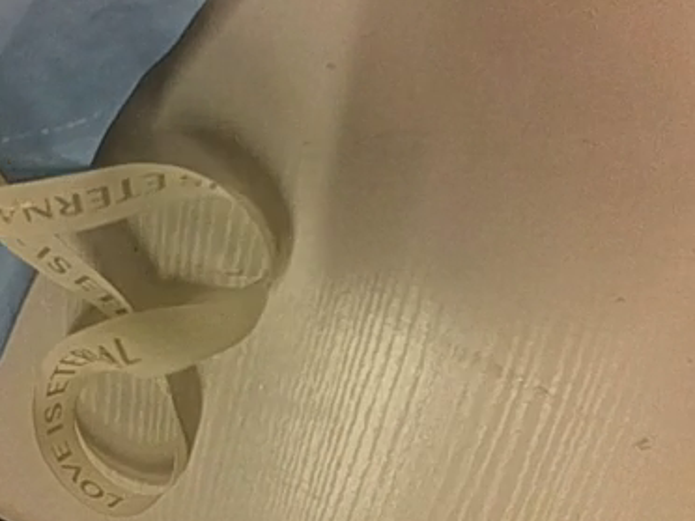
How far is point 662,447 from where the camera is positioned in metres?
0.200

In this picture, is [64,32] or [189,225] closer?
[64,32]

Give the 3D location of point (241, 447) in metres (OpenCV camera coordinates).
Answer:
(-0.038, 0.067, 0.223)

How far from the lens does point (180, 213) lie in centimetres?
20.8

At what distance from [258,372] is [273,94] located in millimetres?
93

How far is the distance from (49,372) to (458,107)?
17.0 centimetres

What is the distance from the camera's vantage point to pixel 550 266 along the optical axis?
0.193 metres

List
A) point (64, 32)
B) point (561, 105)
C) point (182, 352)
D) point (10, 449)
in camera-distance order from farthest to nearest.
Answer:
point (10, 449) > point (182, 352) > point (561, 105) > point (64, 32)

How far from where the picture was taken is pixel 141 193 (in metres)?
0.187

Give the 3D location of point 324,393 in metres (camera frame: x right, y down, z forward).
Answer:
(-0.008, 0.045, 0.214)

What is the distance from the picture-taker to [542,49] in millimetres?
179

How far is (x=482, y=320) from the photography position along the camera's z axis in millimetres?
200

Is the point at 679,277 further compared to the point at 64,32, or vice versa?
the point at 679,277

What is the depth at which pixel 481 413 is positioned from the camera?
0.207 m

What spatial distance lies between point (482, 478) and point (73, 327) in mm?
158

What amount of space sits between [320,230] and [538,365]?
0.271ft

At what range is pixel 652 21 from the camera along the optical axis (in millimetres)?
172

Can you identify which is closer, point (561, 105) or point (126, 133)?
point (561, 105)

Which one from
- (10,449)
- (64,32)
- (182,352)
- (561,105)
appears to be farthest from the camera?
(10,449)

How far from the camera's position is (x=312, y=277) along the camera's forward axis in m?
0.206

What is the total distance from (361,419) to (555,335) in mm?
70

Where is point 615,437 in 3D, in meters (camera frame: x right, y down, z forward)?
(0.092, 0.059, 0.202)

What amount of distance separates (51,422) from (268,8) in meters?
0.176
